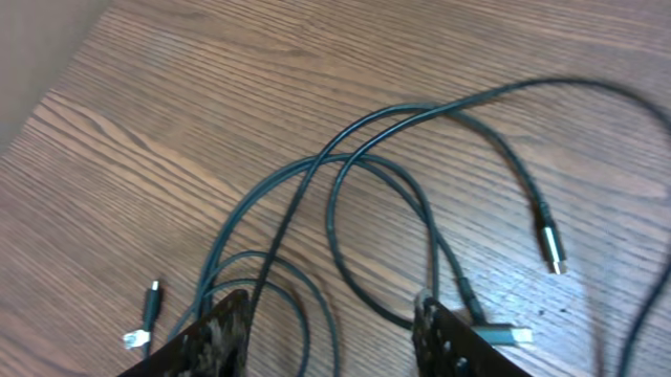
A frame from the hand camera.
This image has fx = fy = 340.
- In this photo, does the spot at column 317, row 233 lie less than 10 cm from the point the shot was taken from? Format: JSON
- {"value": false}
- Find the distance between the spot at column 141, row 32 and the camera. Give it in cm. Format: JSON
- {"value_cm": 31.5}
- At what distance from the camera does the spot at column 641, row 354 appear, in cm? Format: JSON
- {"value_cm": 19.1}
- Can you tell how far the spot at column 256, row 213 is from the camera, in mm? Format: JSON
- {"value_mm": 249}
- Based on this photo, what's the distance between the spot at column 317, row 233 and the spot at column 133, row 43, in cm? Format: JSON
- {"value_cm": 25.2}
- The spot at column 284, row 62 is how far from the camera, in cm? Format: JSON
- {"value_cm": 28.1}
